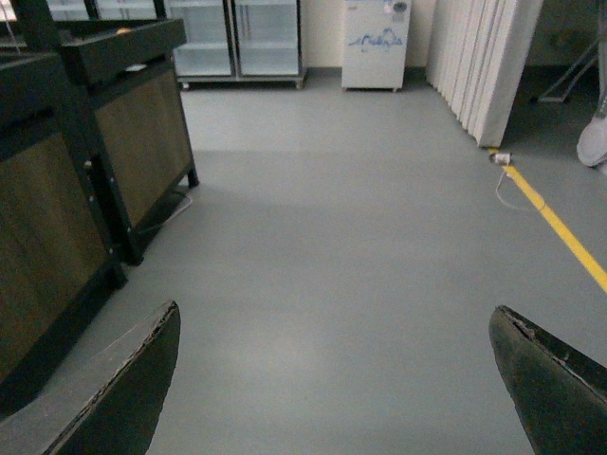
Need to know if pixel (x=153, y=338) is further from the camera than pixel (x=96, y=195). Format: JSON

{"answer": false}

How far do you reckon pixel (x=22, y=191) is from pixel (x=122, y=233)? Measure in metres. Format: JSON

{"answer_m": 0.380}

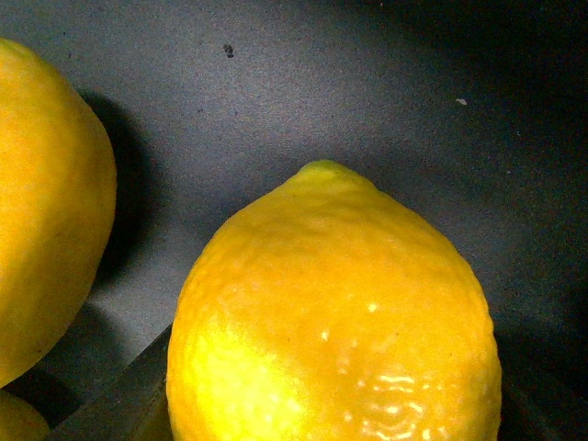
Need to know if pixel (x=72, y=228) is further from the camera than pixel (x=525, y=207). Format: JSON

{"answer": false}

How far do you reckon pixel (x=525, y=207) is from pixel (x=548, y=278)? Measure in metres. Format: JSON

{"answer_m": 0.022}

